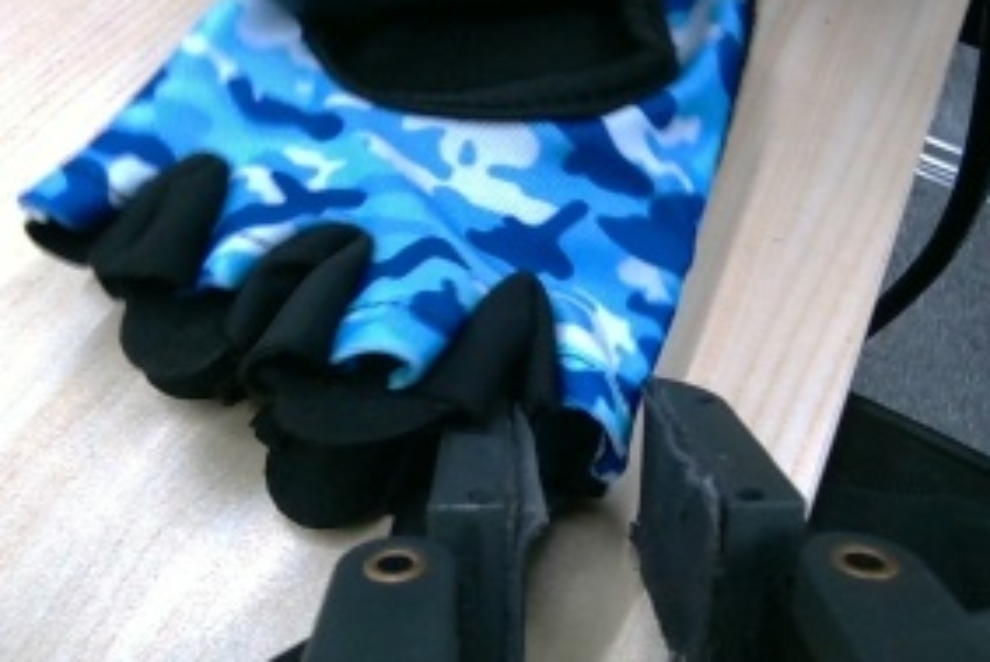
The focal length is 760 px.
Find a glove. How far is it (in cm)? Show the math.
Position in the image: (379, 204)
Edges: (99, 275), (698, 217)
Apparent size = sqrt((698 - 99)^2 + (275 - 217)^2) = 602 px
Actual size: about 8.4 cm
Depth = focal length * actual size / apparent size = 760 * 8.4 / 602 = 10.6 cm
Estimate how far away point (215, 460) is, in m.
0.111
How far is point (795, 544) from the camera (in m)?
0.070
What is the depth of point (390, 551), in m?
0.067
